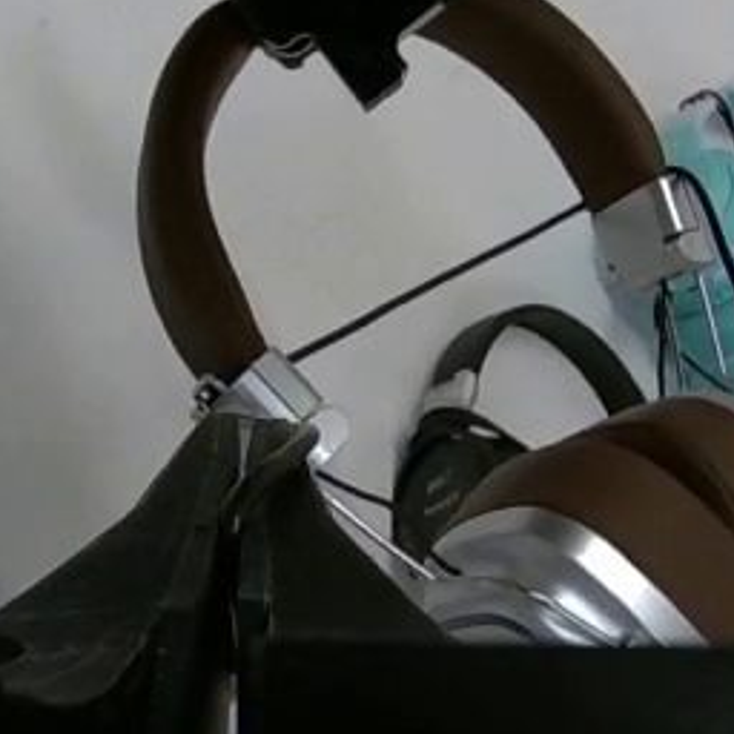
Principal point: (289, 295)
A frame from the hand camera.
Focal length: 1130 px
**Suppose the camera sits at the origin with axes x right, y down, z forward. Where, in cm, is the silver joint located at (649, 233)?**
(9.9, -1.7, 31.0)

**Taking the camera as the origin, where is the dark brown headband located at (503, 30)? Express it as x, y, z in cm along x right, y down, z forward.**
(5.7, -7.0, 29.7)

